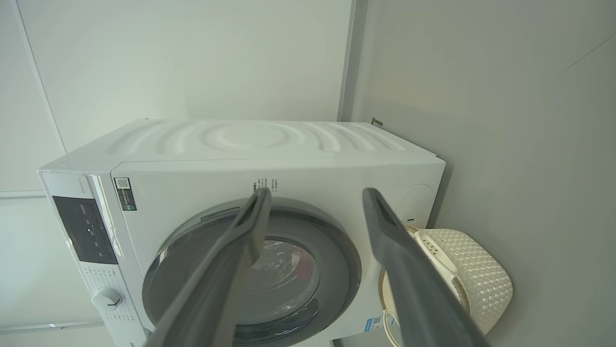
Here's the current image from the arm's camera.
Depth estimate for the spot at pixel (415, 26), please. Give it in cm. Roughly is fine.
66

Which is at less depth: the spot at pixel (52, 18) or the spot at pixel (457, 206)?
spot at pixel (457, 206)

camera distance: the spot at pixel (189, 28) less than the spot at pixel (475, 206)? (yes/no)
No.

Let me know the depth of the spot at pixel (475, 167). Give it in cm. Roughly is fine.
49

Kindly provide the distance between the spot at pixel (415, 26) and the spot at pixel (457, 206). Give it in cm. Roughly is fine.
52

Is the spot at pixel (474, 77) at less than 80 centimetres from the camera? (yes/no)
Yes.

